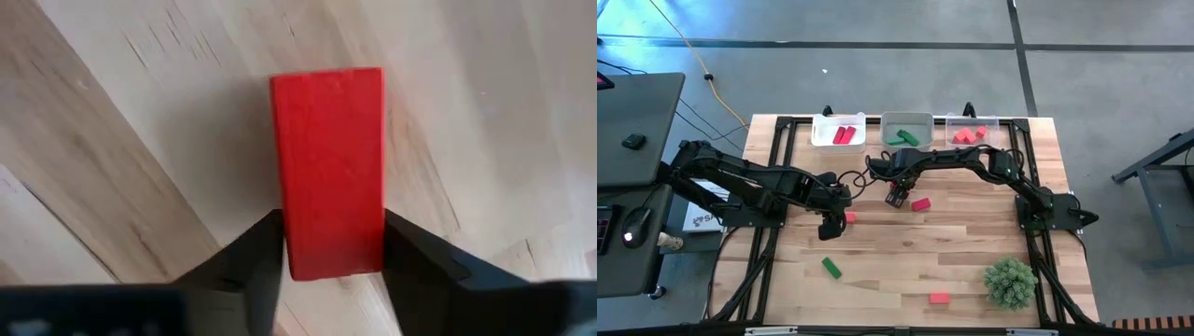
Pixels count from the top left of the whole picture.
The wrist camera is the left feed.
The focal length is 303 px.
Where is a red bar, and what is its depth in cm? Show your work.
Position in the image: (328, 168)
Edge pixels: (326, 71), (342, 275)
Apparent size = sqrt((342 - 326)^2 + (275 - 71)^2) = 205 px
True size ≈ 5.8 cm
Distance = focal length * true size / apparent size = 303 * 5.8 / 205 = 8.6 cm
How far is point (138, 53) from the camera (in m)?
0.10
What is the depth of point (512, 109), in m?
0.11
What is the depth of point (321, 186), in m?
0.08
